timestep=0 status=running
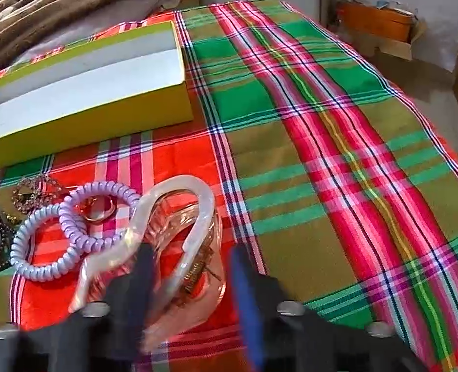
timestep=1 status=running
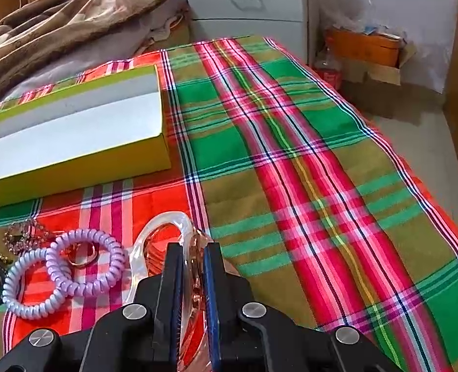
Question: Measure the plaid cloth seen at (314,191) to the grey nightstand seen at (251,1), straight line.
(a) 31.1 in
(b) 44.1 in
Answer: a

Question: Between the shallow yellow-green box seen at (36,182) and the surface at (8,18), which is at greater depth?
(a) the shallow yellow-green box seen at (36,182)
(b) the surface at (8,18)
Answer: b

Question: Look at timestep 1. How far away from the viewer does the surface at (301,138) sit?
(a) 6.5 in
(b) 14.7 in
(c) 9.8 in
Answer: c

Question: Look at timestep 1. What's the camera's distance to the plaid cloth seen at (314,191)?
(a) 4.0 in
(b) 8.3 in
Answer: b

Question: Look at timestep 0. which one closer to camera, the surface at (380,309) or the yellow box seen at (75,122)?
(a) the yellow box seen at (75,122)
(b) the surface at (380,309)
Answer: b

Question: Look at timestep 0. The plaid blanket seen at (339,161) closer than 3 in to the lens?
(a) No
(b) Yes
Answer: a

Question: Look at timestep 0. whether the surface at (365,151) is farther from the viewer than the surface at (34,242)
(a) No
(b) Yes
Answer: b

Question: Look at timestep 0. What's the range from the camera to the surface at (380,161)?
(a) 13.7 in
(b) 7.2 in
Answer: b

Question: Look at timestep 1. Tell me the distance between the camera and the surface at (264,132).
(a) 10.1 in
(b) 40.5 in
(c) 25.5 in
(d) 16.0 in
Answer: a

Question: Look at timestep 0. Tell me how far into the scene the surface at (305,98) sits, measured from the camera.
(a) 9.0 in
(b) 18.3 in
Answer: a

